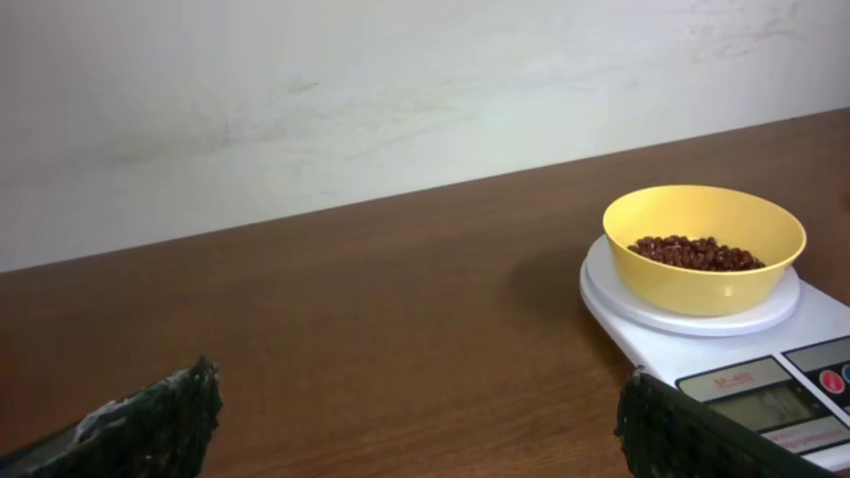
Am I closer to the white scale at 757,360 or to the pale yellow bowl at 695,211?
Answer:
The white scale.
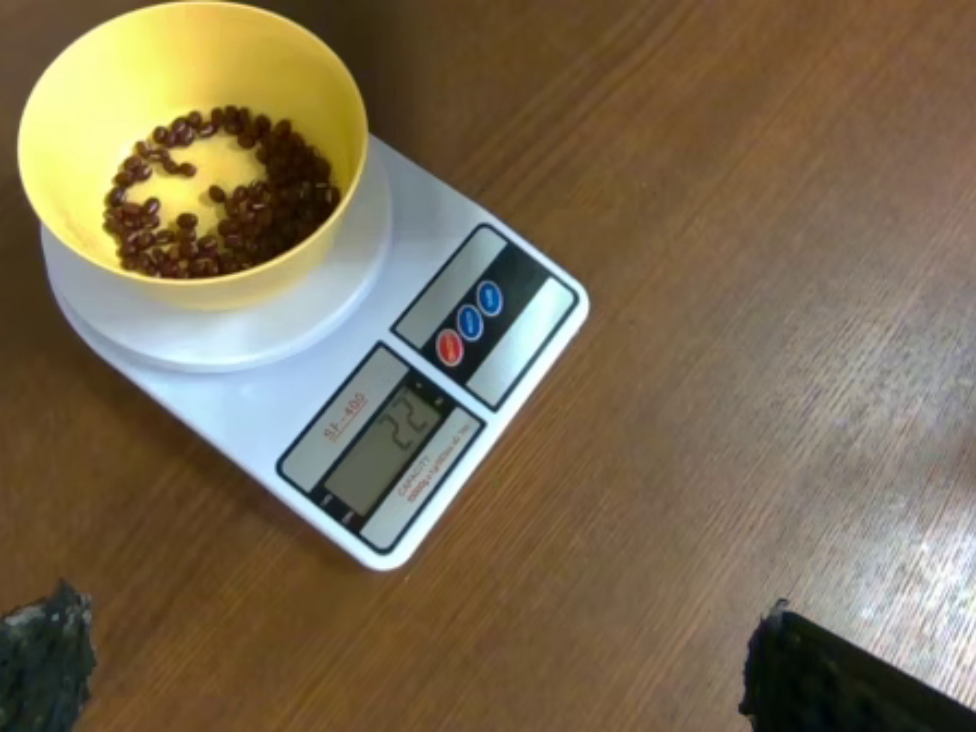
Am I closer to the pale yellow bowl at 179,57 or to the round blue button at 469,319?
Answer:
The round blue button.
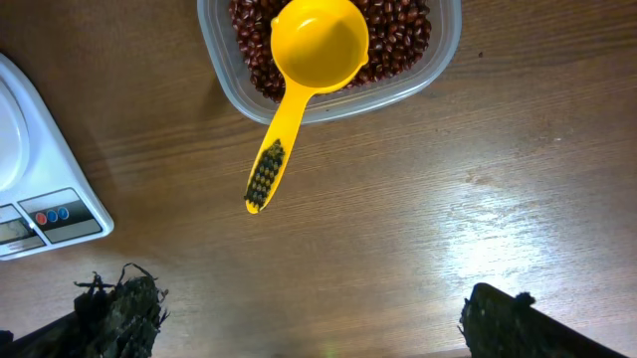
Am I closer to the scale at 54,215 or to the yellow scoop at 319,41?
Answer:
The yellow scoop.
